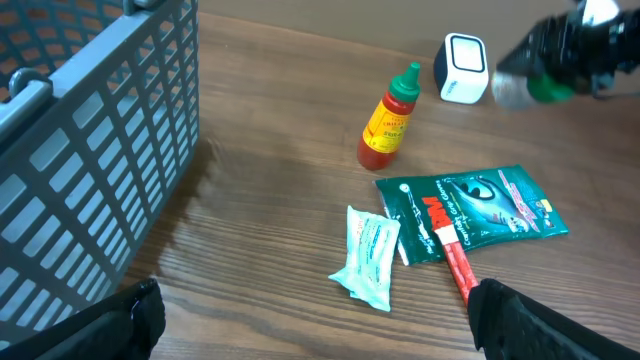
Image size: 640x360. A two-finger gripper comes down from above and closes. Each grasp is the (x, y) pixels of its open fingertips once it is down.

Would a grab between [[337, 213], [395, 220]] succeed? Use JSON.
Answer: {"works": false, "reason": "slips"}

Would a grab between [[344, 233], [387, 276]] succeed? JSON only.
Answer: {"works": false, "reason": "too_narrow"}

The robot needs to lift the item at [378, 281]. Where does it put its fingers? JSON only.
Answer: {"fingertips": [[334, 249], [396, 267]]}

